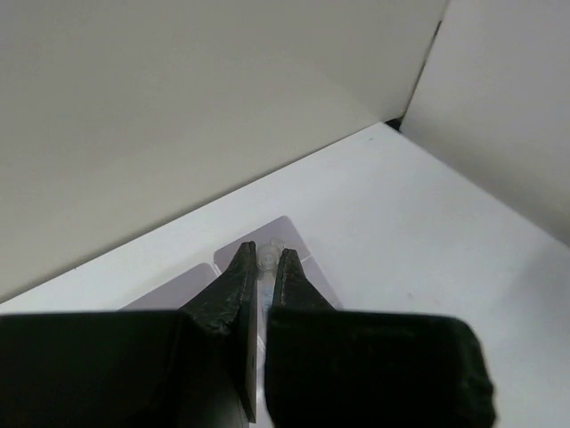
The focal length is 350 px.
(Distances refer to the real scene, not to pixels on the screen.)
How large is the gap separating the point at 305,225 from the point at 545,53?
443 millimetres

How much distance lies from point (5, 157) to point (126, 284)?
0.648 feet

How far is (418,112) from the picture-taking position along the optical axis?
73.5 centimetres

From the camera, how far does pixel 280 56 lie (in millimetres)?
446

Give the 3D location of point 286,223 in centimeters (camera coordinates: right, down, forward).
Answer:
(0.1, 0.6, 37.1)

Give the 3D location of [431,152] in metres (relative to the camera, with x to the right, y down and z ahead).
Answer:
(0.316, -0.141, 0.752)

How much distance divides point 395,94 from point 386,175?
192mm

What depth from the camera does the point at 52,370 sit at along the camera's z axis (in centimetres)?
3.1

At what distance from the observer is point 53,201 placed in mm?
371

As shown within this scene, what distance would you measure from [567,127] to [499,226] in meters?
0.18

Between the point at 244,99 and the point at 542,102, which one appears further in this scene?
the point at 542,102

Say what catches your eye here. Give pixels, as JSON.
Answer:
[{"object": "bins", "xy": [307, 267]}]

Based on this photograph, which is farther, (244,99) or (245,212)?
(245,212)

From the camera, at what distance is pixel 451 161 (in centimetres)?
72.5

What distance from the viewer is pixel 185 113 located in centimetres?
41.0

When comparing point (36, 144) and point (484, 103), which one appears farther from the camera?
point (484, 103)

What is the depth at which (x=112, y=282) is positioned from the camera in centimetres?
44.2

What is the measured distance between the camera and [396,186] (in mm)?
614
